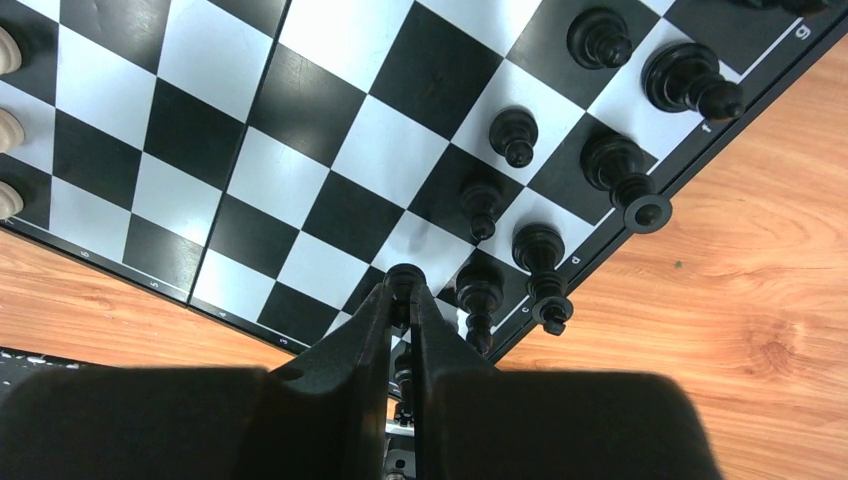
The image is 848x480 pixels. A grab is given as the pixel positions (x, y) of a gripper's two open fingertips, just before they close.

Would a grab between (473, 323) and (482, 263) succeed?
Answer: Yes

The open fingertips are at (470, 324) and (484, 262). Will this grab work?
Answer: Yes

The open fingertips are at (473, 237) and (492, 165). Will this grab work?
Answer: Yes

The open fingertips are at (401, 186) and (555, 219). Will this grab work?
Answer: No

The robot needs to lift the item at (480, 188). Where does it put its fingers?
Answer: [[463, 168], [502, 227]]

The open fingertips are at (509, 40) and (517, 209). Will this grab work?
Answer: No

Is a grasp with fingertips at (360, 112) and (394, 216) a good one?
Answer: No

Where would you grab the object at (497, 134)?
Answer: [[507, 81], [520, 178]]

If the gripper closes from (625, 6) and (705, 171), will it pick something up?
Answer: No

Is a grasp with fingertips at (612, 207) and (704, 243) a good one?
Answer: No

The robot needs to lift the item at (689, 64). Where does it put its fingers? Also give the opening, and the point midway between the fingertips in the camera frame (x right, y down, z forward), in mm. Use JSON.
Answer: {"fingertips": [[637, 112], [733, 39]], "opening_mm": 28, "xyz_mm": [74, -45, 120]}

